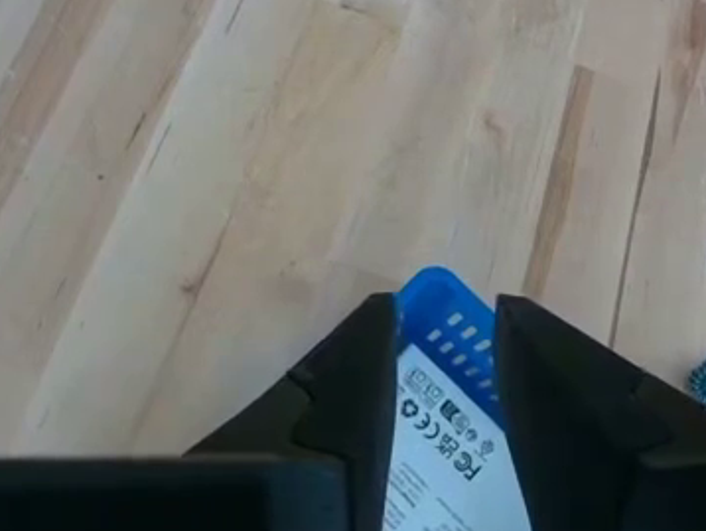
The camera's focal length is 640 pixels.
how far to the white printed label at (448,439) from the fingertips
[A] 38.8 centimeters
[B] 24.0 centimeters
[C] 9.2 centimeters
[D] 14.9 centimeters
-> [D] 14.9 centimeters
